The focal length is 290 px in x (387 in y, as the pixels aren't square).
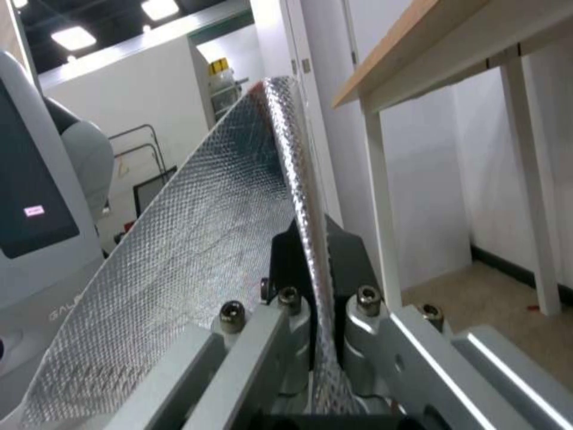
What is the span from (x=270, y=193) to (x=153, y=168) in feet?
9.56

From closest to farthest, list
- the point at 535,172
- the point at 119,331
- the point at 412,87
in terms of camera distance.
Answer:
the point at 119,331
the point at 412,87
the point at 535,172

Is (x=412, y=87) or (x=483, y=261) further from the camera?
(x=483, y=261)

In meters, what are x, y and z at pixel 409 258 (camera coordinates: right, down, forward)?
(0.586, 0.147, 1.372)

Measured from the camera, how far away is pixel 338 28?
47.75 inches

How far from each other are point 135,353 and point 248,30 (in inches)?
198.14

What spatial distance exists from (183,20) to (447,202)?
4340 mm

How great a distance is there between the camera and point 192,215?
164 millimetres

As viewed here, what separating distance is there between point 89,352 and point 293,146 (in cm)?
13.4

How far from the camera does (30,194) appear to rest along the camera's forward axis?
24.5cm

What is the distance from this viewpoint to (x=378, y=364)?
0.292 feet

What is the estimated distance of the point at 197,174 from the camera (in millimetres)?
159

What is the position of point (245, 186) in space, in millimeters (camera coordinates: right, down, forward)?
(-24, -13, 165)

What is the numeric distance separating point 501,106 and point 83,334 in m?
1.34

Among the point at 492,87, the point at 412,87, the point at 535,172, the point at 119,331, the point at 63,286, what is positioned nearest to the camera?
the point at 119,331

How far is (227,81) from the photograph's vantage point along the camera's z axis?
3.50m

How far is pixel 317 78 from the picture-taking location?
123.6 cm

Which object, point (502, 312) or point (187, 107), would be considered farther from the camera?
point (187, 107)

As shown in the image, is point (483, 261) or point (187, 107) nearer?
point (483, 261)

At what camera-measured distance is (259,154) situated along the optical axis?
0.16 meters

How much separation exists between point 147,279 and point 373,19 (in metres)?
1.32

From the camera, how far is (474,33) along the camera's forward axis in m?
0.37

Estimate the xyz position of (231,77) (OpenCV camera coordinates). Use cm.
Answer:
(-67.6, -129.2, 355.0)
